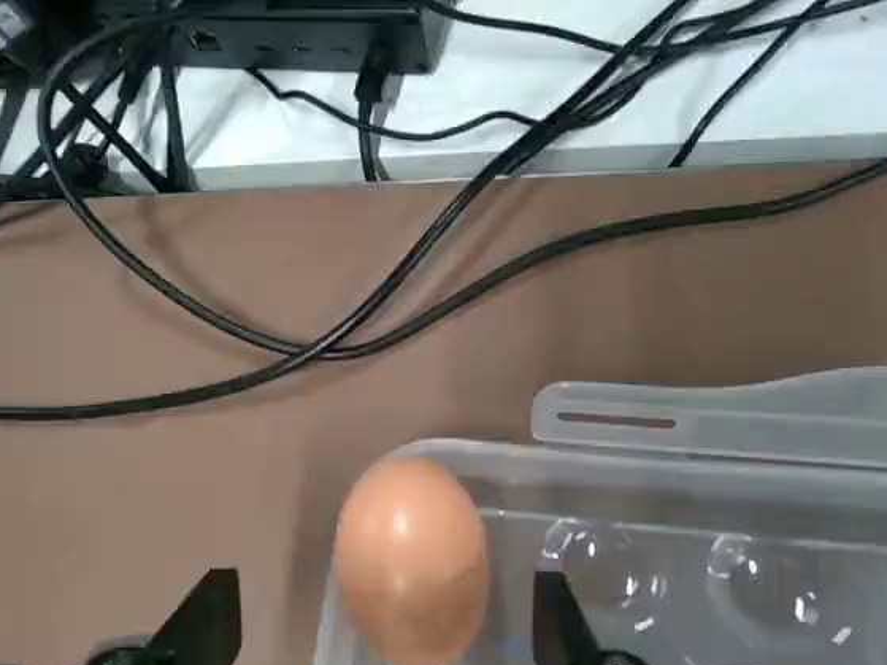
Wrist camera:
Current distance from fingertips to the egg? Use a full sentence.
Measured at the fingertips, my distance to the egg is 0.013 m.
